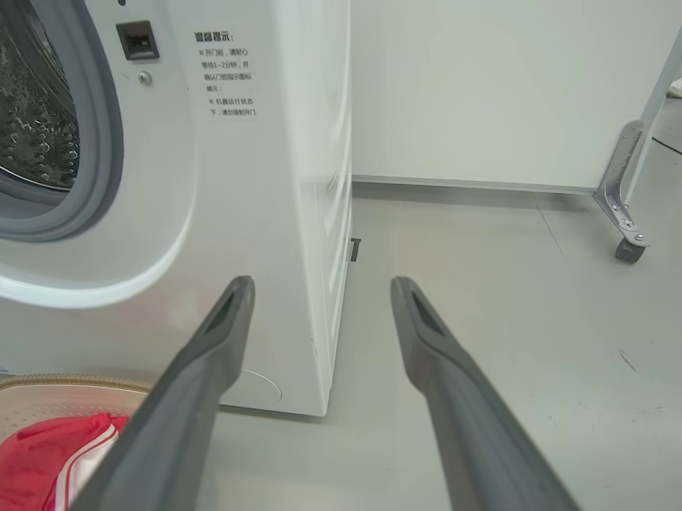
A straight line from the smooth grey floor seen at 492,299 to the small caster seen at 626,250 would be 301 mm long.
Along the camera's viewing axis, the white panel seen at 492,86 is 679 mm out.
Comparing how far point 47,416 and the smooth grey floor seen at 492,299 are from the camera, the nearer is point 47,416.
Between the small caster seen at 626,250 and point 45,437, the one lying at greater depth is the small caster seen at 626,250.
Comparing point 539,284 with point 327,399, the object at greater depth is point 539,284.
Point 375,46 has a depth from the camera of 648 mm.
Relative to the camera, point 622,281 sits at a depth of 676 mm.
